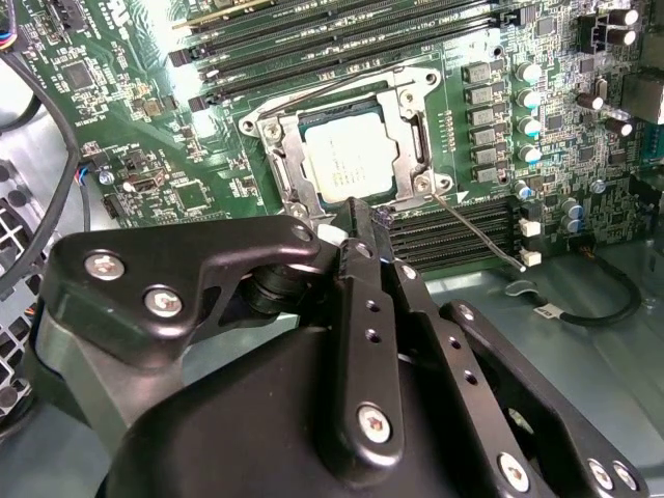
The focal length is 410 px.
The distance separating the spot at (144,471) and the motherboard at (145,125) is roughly 201 mm.
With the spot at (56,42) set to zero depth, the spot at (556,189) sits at 32 mm.
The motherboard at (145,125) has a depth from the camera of 213 mm.
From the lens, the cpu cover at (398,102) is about 200 mm away.
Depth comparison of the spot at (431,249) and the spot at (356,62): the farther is the spot at (431,249).
